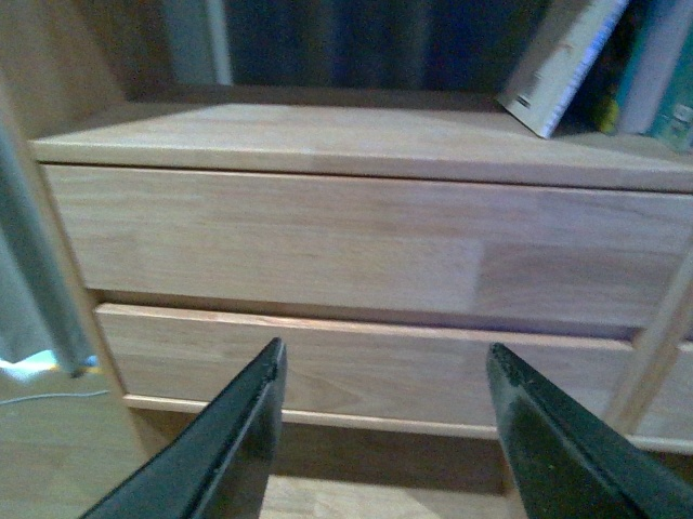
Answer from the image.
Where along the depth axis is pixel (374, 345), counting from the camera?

43.6 cm

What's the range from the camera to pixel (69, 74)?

40.5 cm

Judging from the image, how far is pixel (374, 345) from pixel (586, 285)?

20.2 cm

